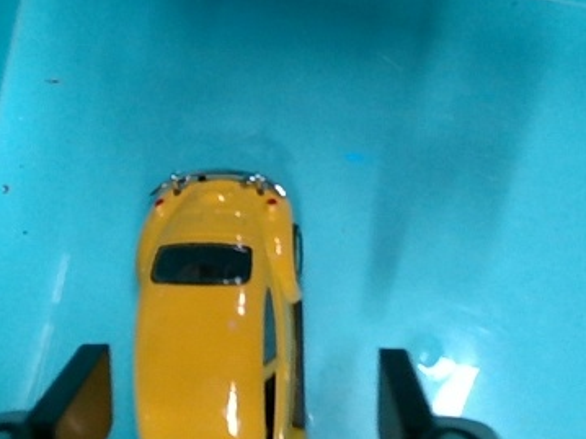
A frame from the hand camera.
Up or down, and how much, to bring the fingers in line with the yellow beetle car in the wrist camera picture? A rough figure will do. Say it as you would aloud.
Up eleven millimetres.
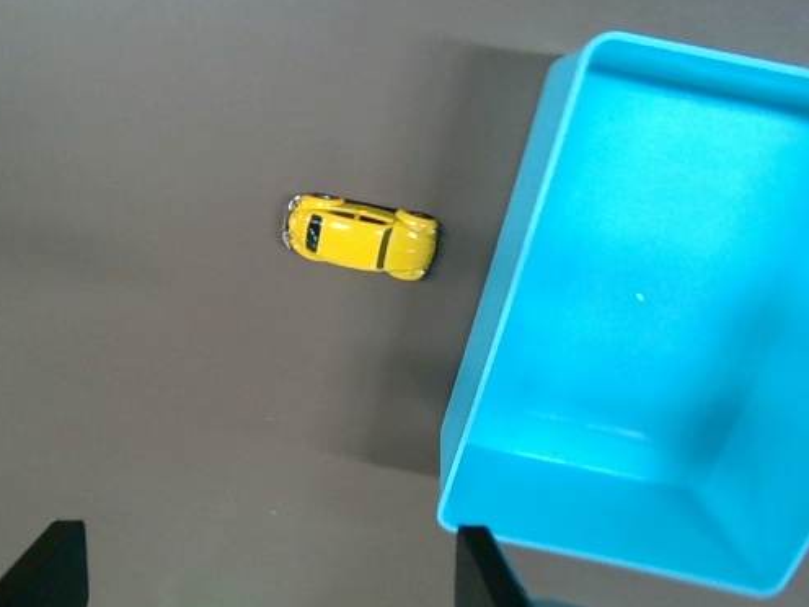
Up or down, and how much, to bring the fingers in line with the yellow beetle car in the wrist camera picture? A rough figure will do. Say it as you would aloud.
Up eighty-three millimetres.
